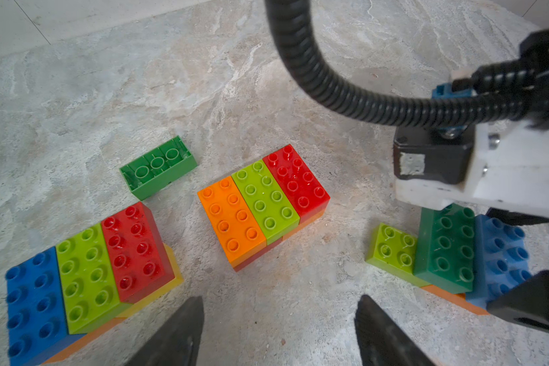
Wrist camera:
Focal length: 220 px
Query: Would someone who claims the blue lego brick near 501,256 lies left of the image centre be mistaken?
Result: Yes.
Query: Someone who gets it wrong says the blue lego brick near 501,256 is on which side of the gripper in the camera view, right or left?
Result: Left.
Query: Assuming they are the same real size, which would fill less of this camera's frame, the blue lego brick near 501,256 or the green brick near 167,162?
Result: The green brick.
